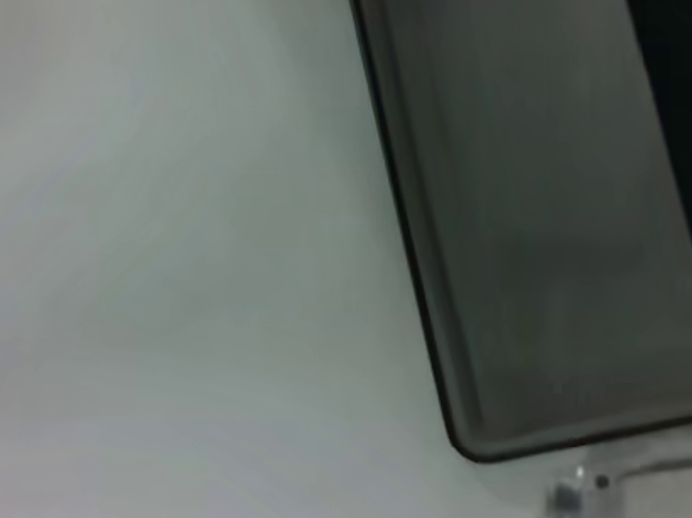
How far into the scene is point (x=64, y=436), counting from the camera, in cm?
Around 23.7 centimetres
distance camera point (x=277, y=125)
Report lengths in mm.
Around 248 millimetres
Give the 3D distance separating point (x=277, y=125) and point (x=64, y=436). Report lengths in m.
Around 0.089 metres
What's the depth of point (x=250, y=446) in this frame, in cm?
Around 23.3 centimetres
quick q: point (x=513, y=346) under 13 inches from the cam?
Yes
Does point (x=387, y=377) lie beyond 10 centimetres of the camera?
Yes
